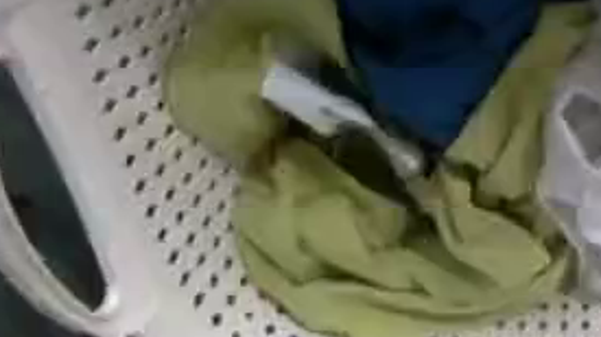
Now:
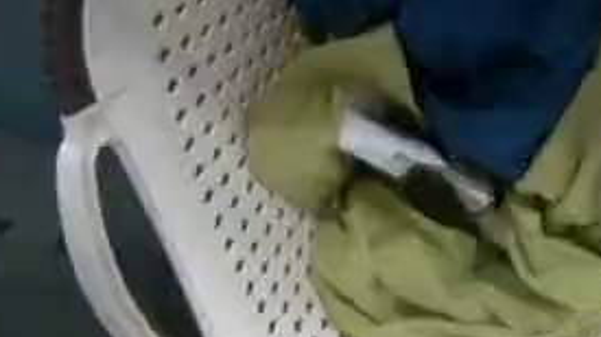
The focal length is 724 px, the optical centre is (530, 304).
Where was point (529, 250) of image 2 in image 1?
[457, 219]
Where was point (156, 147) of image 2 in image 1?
[59, 72]
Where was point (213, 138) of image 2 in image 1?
[128, 75]
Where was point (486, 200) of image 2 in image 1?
[416, 166]
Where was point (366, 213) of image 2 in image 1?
[293, 171]
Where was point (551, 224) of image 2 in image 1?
[481, 194]
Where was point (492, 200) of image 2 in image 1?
[423, 166]
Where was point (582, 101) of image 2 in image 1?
[516, 70]
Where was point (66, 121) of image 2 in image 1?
out of view
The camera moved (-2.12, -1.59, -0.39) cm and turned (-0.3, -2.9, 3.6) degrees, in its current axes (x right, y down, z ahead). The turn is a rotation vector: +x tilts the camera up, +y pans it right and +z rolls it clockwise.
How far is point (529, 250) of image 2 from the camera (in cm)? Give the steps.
In image 1: (457, 219)
Lens distortion: small
With the camera's turn undone = (457, 219) rotated by (0.3, 2.9, -3.6) degrees = (489, 219)
Disparity in x = 489 - 529 = -40 px
Pixels from centre = 489 - 530 = -41 px
Depth = (focal length · move right - pixels from centre · move ahead) / disparity = (724 · (-2.12) - (-41) · (-0.39)) / (-40) = (-1534.88 - 15.99) / (-40) = -1550.87 / (-40) = 38.8 cm
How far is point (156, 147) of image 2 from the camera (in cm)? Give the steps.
In image 1: (59, 72)
Lens distortion: too large to triangulate
Estimated depth ≈ 27.9 cm
